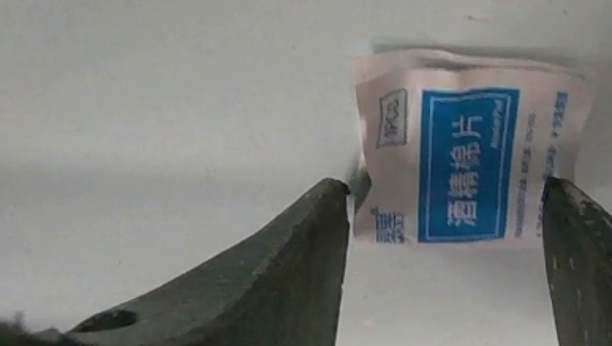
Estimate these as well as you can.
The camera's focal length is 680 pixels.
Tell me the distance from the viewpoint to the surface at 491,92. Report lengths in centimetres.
13.1 cm
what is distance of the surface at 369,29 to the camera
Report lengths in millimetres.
128 mm
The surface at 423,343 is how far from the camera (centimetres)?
18.5 cm
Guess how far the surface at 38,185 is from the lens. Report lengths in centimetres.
16.7 cm
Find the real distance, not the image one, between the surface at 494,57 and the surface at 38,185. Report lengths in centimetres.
10.5 cm
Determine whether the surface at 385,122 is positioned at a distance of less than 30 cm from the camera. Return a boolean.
true
